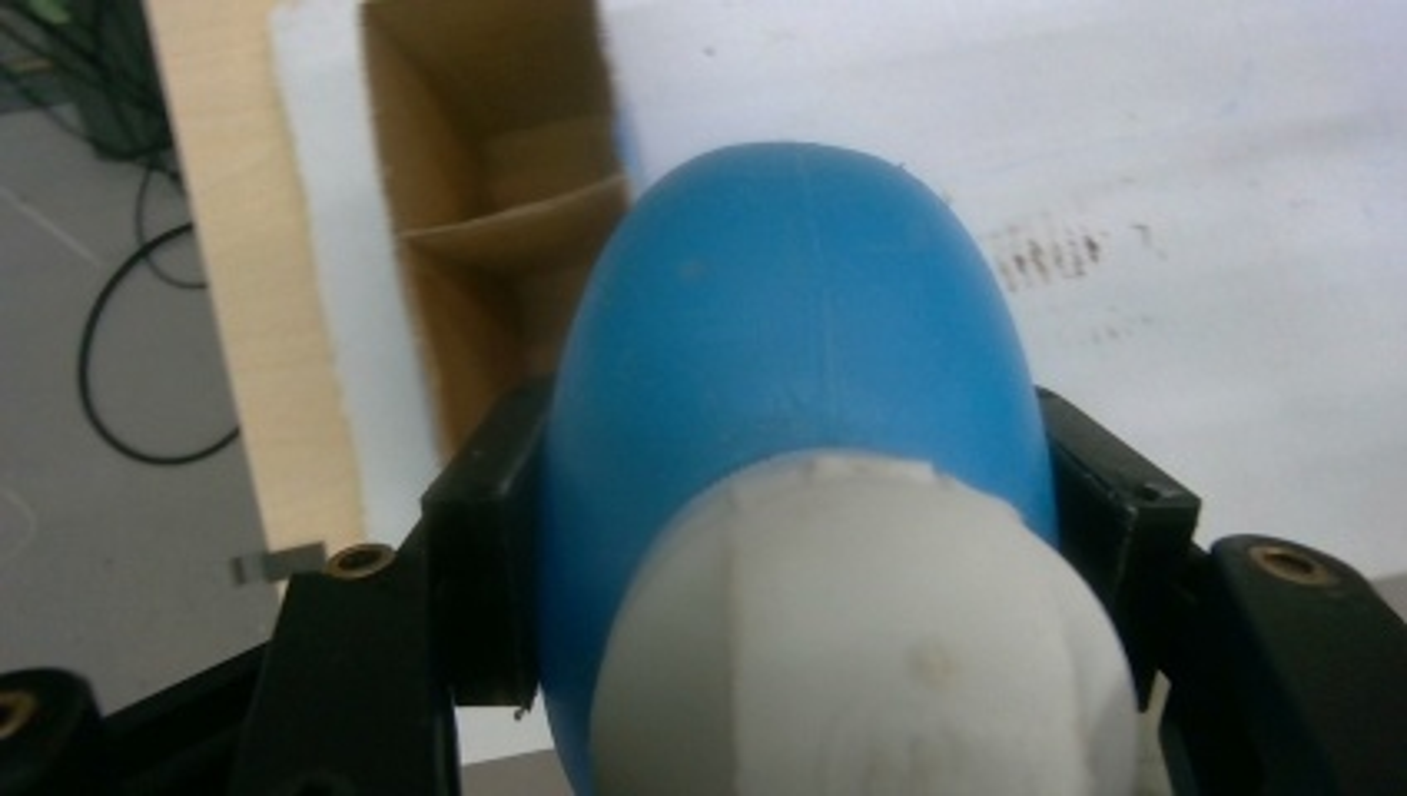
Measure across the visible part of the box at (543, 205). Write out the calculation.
Physical size ≈ 9.8 cm
Edge pixels: (393, 229), (625, 193)
Apparent size = √((625 − 393)² + (229 − 193)²) = 235 px
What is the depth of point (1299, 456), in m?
0.44
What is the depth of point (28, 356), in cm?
118.4
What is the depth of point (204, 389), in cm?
117.3
